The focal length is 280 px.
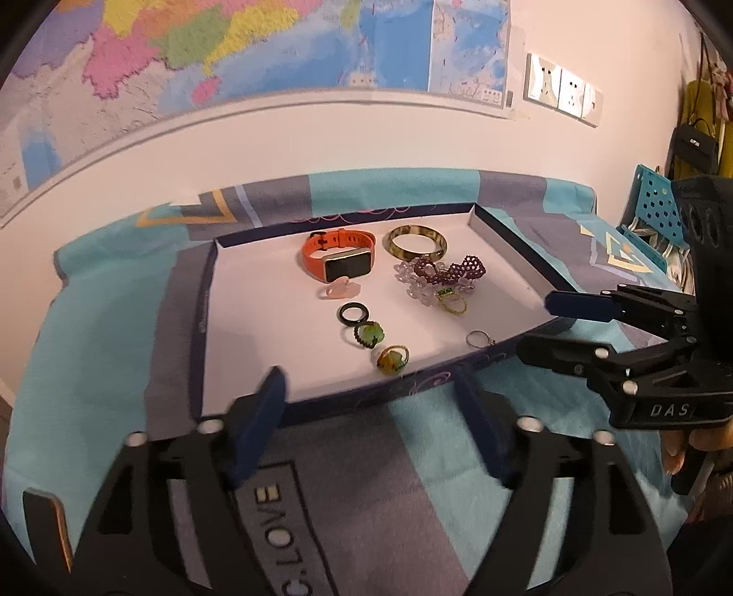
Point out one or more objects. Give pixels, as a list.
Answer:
- purple bead bracelets (439, 275)
- wall map (229, 51)
- patterned blanket (105, 329)
- black ring (353, 315)
- amber bangle (414, 242)
- green-stone ring (391, 358)

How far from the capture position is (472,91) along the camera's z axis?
0.996 feet

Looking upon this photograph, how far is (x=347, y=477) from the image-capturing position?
0.128m

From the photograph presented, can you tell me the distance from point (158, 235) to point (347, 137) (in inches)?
10.92

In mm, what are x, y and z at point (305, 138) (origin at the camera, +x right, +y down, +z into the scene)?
(-77, -193, 300)

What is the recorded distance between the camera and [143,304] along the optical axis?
21.4cm

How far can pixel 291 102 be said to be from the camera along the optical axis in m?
0.264

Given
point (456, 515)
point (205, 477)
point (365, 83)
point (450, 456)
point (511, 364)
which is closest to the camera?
point (205, 477)

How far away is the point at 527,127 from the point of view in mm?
357

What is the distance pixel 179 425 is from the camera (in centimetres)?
13.6

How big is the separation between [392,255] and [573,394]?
0.206 m

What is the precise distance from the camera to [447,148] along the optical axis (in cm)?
35.8

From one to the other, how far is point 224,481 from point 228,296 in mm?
192

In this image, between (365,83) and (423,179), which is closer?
(365,83)

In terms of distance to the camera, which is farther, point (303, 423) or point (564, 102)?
point (564, 102)

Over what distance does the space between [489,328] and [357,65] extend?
322 millimetres

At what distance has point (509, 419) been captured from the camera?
0.073m

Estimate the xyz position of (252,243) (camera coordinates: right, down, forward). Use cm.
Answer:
(-11.4, -5.1, 25.7)
